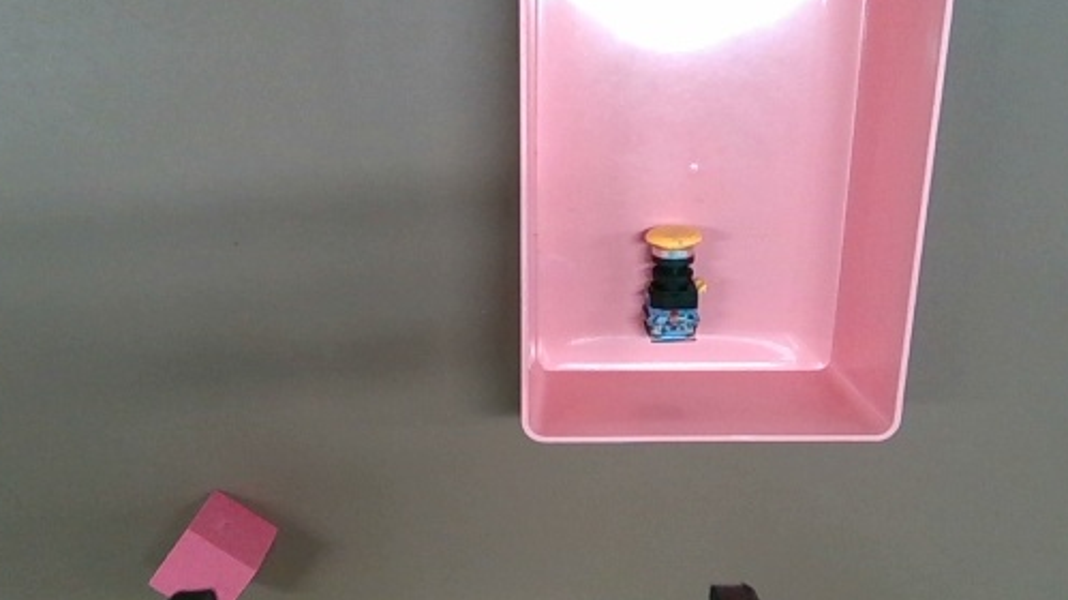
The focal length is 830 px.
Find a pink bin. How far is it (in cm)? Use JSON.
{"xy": [733, 56], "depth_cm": 55.9}
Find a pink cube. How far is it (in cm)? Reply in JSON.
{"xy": [219, 551], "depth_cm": 60.5}
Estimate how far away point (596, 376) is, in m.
0.619
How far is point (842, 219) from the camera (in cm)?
58.8
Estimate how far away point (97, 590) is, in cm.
68.2
